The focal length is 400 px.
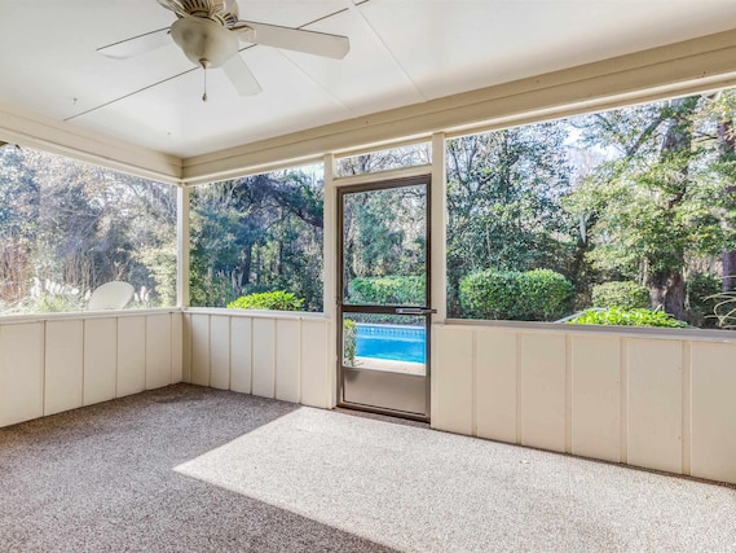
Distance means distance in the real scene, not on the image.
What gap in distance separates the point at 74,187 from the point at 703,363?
204 inches

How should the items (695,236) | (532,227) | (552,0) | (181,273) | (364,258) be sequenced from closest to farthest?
1. (552,0)
2. (695,236)
3. (532,227)
4. (364,258)
5. (181,273)

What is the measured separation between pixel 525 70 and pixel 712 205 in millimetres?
1470

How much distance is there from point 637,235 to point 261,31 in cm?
264

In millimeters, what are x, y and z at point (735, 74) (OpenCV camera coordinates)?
(2196, -1210, 2489)

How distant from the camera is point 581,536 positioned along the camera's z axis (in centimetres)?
192

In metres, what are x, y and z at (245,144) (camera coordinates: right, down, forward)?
(-1.34, -1.43, 4.27)

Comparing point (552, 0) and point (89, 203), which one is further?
point (89, 203)

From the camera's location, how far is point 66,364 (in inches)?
140

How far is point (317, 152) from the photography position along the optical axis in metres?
3.84

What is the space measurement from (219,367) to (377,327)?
77.7 inches

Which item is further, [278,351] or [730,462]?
[278,351]

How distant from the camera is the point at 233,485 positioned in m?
2.29

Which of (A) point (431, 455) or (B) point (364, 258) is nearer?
(A) point (431, 455)

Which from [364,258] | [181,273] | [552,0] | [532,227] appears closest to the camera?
[552,0]

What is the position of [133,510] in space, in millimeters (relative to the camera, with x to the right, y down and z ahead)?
(-1209, 1207, 2009)

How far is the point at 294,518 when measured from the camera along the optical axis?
78.3 inches

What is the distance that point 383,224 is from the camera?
3.65 m

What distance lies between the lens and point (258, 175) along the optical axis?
14.3 feet

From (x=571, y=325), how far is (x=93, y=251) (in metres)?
4.33

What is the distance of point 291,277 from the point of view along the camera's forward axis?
4130 mm

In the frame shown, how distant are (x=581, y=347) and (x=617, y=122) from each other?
5.21 ft

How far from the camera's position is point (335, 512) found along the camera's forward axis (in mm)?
2057
